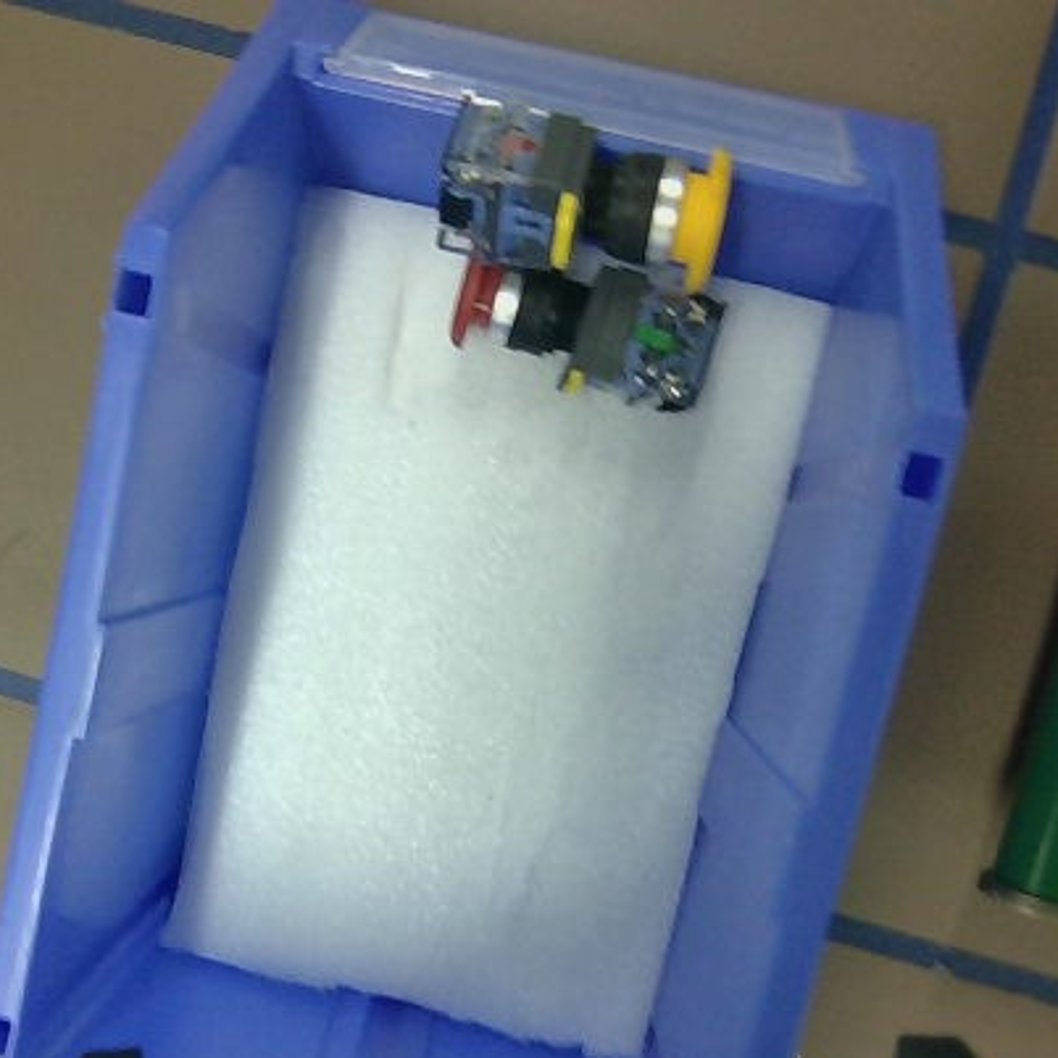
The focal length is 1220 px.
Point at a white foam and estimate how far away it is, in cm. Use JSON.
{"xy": [498, 577], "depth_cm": 39.6}
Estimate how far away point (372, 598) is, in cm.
40.0
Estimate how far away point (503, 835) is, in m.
0.406
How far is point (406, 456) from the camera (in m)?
0.394
